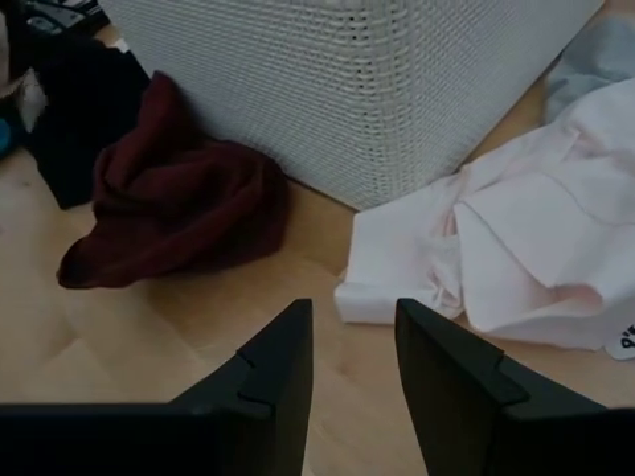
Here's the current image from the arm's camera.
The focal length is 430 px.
In this image, the depth of pixel x=99, y=321 is roughly 277 mm.
Measured from the camera, pixel x=191, y=175 is 267 mm away.
From the viewpoint of this photo, pixel x=537, y=106 is 308 mm away.
Along the camera's viewing axis, pixel x=169, y=111 is 301 mm out.
Of pixel x=441, y=234 and pixel x=262, y=442, the one sitting further away is pixel x=441, y=234.
Measured from the camera, pixel x=394, y=403 is 207 mm away.
distance from pixel x=191, y=175 to pixel x=99, y=321 is roughly 114 mm
